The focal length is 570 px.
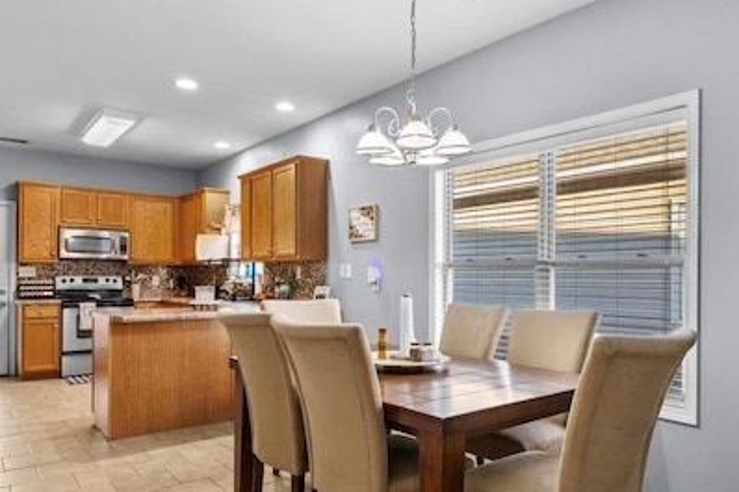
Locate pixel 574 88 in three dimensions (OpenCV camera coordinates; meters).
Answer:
(1.16, -0.88, 3.20)

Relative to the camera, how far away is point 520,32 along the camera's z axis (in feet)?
11.6

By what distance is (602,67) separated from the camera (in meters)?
3.07

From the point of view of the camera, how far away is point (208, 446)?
3.97 metres

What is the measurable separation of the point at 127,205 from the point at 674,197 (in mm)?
6588

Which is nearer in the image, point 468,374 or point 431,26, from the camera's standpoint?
point 468,374

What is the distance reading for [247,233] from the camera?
610 cm

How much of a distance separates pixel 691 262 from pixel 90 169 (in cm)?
716

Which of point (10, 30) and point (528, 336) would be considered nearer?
point (528, 336)

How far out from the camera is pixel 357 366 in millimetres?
1874

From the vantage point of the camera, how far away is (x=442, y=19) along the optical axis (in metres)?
3.42

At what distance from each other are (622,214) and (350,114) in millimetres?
2743

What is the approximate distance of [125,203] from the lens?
24.7ft

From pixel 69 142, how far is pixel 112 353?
3.60m

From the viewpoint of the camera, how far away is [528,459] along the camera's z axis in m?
2.07

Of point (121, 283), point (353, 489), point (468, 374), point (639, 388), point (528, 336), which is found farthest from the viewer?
point (121, 283)

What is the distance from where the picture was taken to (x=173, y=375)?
439cm

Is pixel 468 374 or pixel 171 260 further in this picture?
pixel 171 260

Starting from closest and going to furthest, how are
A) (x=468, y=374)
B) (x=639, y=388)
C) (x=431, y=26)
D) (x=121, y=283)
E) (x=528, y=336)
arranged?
(x=639, y=388) < (x=468, y=374) < (x=528, y=336) < (x=431, y=26) < (x=121, y=283)

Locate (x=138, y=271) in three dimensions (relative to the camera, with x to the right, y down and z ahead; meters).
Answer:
(-3.04, 0.37, 7.93)

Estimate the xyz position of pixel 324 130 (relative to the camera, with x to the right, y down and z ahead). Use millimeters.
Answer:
(-401, -1056, 5457)

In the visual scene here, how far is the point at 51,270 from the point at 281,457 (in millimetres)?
5968

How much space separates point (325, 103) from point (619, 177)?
2794mm
